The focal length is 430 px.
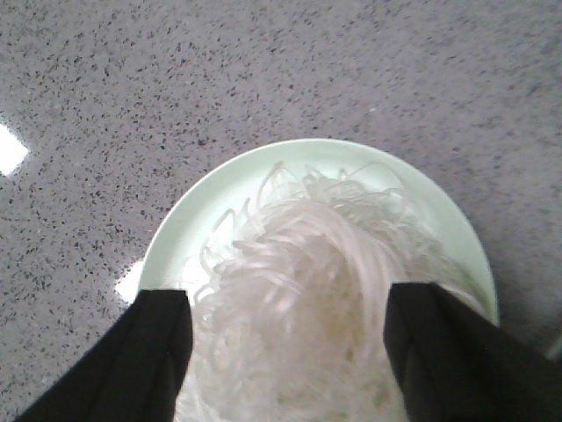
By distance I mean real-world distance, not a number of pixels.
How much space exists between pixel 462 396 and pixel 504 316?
6.90 inches

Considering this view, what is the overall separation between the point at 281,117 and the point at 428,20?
0.109m

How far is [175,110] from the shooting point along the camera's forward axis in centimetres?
27.4

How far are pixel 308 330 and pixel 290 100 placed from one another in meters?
0.147

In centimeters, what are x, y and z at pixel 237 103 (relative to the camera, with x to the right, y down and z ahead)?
(-2.6, -6.1, 27.1)

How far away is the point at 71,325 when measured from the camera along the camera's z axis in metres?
0.247

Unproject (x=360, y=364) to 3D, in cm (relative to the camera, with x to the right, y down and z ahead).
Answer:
(3.3, 6.5, 17.3)

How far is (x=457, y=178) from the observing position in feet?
0.799

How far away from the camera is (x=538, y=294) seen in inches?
8.77

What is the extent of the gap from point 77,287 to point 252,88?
158 mm

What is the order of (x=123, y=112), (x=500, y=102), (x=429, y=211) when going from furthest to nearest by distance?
(x=123, y=112), (x=500, y=102), (x=429, y=211)

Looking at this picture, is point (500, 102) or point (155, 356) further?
point (500, 102)

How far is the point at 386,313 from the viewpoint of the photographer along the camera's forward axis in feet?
0.340

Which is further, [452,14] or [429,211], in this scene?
[452,14]

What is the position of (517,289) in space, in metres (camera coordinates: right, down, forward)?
(0.123, 0.046, 0.225)

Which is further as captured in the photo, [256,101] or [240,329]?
[256,101]

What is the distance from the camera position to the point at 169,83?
0.914 feet

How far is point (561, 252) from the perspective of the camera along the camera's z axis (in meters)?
0.228

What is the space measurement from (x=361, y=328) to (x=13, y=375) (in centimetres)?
20.0

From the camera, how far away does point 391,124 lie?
10.06 inches

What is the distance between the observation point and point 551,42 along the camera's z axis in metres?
0.260

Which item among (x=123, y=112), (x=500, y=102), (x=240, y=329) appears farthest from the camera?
(x=123, y=112)
